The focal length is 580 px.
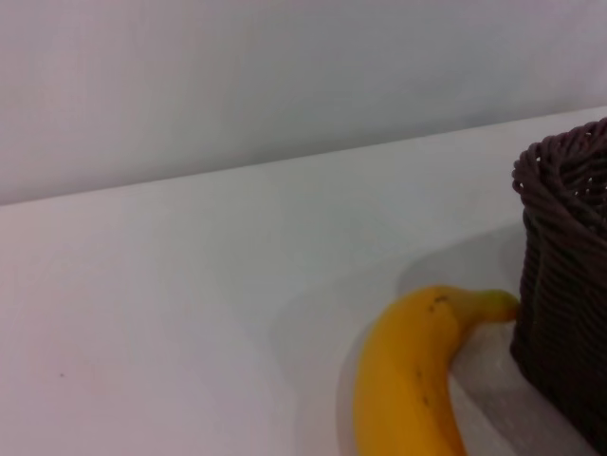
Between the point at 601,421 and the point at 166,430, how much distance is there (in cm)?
18.3

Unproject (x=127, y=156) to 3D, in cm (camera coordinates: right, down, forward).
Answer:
(-10.7, -4.7, 36.6)

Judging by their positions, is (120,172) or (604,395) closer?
(604,395)

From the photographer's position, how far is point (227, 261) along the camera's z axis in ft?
1.058

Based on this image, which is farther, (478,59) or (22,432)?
(478,59)

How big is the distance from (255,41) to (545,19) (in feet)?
0.757

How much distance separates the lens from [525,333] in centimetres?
27.1

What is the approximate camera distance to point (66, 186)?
365 millimetres

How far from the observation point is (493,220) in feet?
1.221

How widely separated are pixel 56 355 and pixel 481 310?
0.660ft

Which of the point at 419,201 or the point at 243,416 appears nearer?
the point at 243,416

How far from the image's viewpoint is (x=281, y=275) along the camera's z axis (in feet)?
1.046

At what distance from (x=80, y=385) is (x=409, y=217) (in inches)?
8.43

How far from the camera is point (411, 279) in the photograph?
32.5cm

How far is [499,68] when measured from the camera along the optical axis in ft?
1.468

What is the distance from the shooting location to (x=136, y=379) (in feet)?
0.859

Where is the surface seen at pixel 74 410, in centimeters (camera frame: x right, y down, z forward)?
(-9.5, 7.7, 24.8)

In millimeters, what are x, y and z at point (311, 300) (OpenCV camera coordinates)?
(8, 37, 306)

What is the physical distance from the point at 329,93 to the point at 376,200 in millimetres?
82

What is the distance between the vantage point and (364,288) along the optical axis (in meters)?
0.317

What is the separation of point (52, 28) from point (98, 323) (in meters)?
0.150
